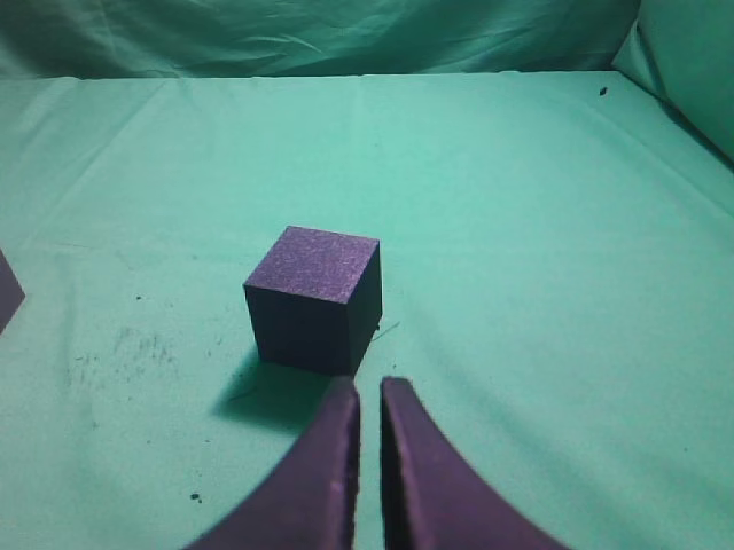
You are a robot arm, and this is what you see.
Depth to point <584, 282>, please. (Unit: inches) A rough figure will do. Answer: 14 inches from the camera.
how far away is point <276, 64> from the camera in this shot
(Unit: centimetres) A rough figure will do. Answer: Close to 71 centimetres.
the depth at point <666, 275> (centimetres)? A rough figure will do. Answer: Around 35 centimetres.
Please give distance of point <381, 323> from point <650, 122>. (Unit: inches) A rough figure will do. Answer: I'd say 14 inches.
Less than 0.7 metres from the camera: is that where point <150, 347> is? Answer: yes
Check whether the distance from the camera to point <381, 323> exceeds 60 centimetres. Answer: no
